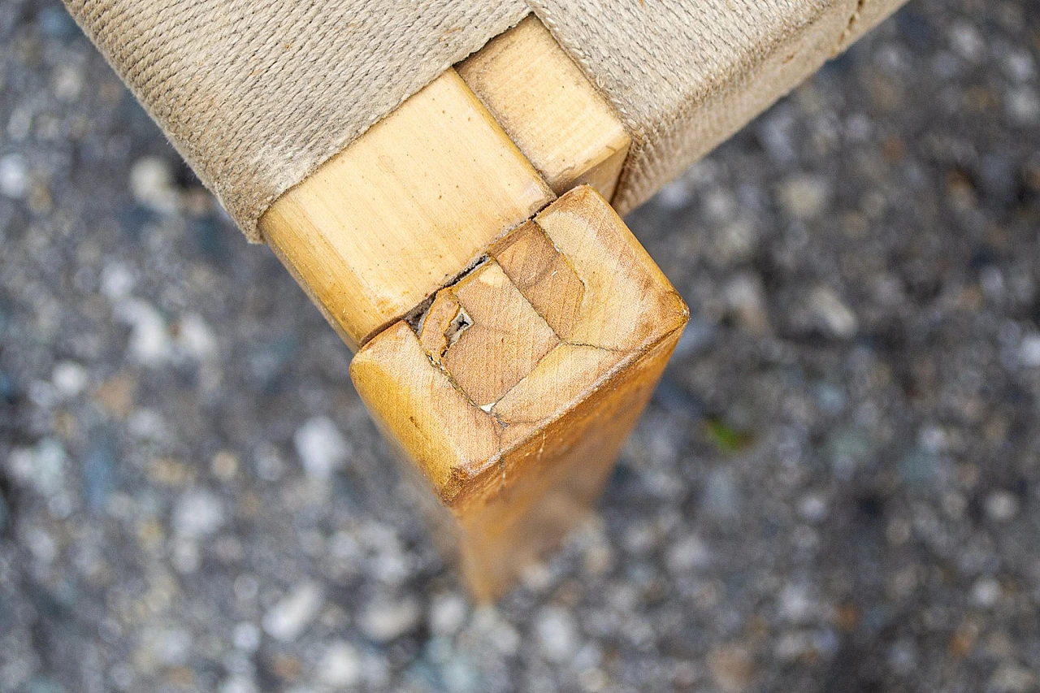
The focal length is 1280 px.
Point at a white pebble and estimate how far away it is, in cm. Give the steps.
Pixel: (320, 448)
Endpoints: (312, 418), (329, 477)
Size in the image = √((329 - 312)² + (477 - 418)²) = 61 px
Actual size ≈ 2.2 cm
Depth = focal length · actual size / size in the image = 1280 · 2.2 / 61 = 46.2 cm
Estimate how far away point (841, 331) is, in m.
0.487
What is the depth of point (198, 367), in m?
0.466
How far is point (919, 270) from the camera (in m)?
0.497
